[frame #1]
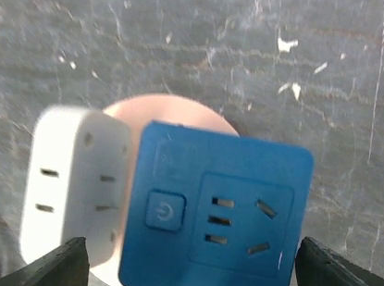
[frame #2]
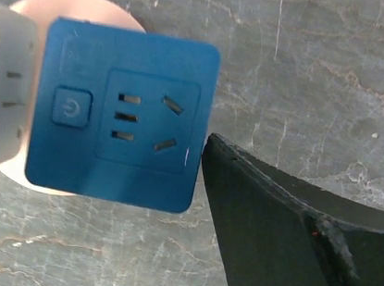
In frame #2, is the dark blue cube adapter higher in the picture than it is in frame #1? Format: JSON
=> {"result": "yes"}
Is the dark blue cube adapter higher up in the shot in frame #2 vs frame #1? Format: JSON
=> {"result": "yes"}
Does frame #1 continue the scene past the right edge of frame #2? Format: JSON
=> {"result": "no"}
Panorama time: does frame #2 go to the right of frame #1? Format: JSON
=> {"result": "yes"}
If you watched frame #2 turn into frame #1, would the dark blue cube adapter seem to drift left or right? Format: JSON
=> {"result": "right"}
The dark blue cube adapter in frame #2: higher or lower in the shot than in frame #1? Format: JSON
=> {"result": "higher"}
